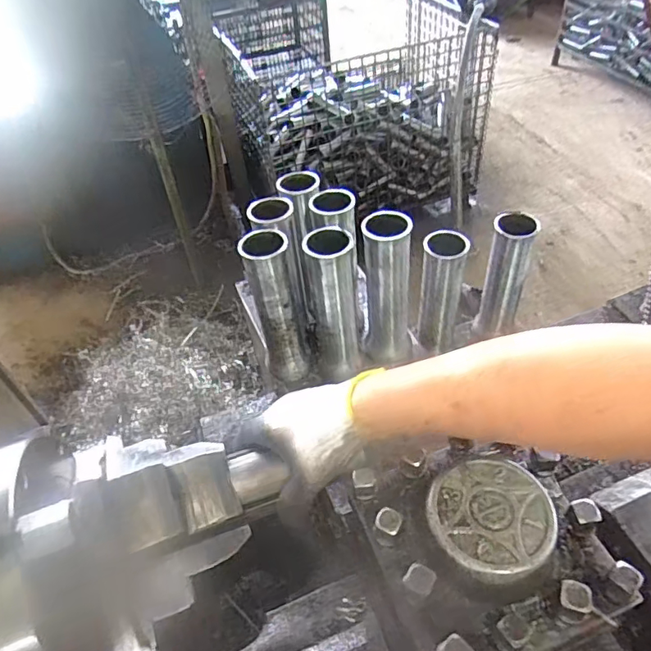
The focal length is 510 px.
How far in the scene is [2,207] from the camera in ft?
7.113

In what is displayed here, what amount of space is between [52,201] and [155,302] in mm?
738

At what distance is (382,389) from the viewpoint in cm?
36.7

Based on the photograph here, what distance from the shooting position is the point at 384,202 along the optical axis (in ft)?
7.140

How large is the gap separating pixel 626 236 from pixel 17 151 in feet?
8.383

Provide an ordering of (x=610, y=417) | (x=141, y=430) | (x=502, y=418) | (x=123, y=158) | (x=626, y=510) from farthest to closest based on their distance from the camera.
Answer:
(x=123, y=158) → (x=141, y=430) → (x=626, y=510) → (x=502, y=418) → (x=610, y=417)

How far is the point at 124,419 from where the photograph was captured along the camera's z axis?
1.116 m

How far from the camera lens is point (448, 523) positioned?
13.32 inches

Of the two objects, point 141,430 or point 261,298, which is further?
point 141,430

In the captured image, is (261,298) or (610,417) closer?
(610,417)

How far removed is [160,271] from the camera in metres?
2.282

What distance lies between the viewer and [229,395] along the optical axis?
1173 millimetres

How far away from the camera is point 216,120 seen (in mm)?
2059

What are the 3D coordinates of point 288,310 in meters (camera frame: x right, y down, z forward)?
(-0.041, -0.017, 0.569)

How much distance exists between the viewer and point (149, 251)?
7.532 feet

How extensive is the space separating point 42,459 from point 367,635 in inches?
13.25

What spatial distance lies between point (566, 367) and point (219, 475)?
0.956 ft

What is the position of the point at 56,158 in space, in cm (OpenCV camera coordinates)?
(-112.7, -70.0, 215.4)

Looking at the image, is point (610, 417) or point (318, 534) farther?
point (318, 534)

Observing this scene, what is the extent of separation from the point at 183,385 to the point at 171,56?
4.630ft

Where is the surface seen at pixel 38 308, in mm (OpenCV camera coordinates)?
(-1193, -70, 2136)

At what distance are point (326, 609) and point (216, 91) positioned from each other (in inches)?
77.03

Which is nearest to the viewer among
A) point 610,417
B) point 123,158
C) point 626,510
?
point 610,417
